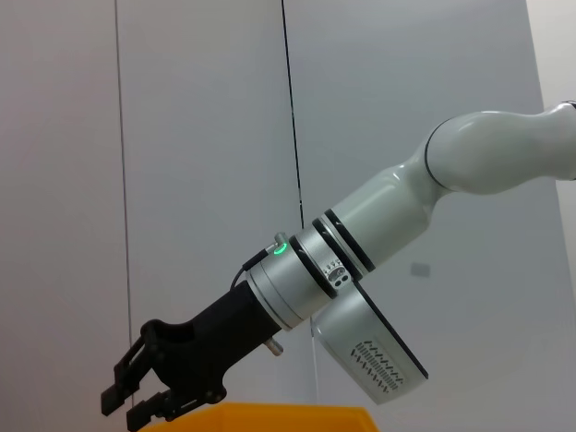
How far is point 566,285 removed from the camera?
2.544 feet

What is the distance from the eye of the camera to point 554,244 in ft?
2.59

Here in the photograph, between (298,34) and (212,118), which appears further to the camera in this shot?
(298,34)

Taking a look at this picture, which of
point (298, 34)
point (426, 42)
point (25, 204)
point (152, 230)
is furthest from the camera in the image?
point (298, 34)

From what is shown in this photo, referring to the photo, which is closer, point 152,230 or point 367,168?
point 152,230

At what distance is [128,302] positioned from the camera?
61.5 centimetres

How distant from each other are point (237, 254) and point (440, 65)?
0.44 meters

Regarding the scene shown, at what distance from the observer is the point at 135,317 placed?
62.0 centimetres

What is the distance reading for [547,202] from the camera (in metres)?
0.80

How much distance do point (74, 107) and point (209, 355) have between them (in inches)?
13.25

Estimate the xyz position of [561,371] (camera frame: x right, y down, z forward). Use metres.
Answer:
(0.364, 0.207, 0.759)

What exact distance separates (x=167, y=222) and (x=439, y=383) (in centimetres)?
46.2

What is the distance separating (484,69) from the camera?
0.87 meters

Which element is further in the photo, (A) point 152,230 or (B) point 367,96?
(B) point 367,96

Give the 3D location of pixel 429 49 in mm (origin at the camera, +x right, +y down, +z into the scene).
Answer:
(227, -268, 913)

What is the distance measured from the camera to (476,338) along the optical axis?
2.677 feet

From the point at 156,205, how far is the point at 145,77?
0.538 feet

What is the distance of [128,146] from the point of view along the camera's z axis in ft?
2.16

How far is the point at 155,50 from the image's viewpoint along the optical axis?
732 mm

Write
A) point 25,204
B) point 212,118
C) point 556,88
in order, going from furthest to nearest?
point 556,88, point 212,118, point 25,204

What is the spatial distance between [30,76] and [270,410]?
0.42 m

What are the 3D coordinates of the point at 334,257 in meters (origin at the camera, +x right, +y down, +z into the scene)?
(0.033, 0.029, 0.397)

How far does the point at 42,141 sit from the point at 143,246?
160mm
